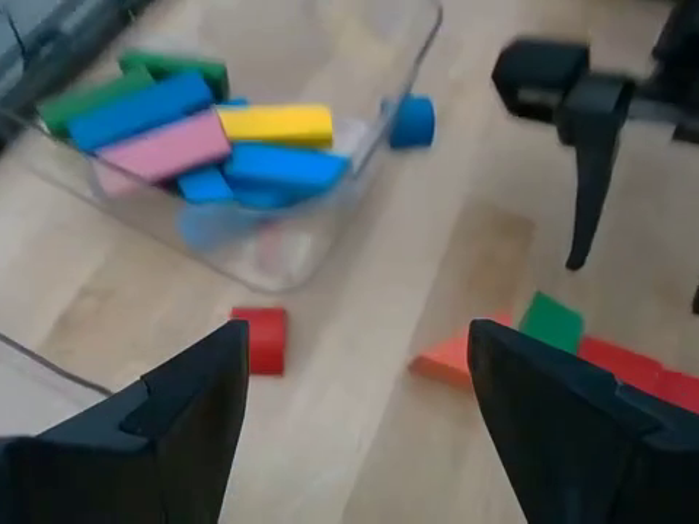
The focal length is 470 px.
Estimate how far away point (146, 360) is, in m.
0.259
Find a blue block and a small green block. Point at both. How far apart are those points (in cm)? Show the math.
Blue block: pixel (178, 96), depth ≈ 30.2 cm
Small green block: pixel (165, 64), depth ≈ 32.1 cm
Difference in the image plane ≈ 3.3 cm
Depth difference = 32.1 - 30.2 = 1.9 cm
Straight-line distance = sqrt(difference in the image plane^2 + depth difference^2) = sqrt(3.3^2 + 1.9^2) = 3.8 cm
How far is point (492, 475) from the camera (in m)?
0.237
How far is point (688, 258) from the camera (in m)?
0.299
